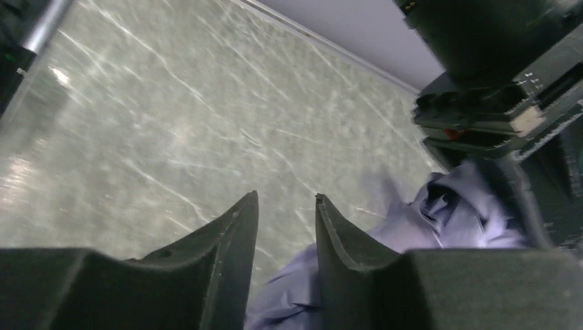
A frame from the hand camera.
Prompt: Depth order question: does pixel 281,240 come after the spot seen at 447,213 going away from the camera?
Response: yes

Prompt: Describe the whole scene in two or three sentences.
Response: Two black gripper fingers reach up from the bottom of the view over a grey-green marbled surface. A crumpled light purple cloth lies at the lower right, where another black mechanical device meets it. A pale strip runs beyond the edge of the surface at the top, and part of a dark object shows at the upper left.

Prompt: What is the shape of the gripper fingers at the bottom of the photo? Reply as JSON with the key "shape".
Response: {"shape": "tapered, narrowing to points"}

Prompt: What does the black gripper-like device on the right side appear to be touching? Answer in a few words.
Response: A bunched-up light purple cloth.

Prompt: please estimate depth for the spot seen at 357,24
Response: 0.576 meters from the camera.

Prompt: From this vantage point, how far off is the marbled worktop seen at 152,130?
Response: It's roughly 0.390 meters from the lens.

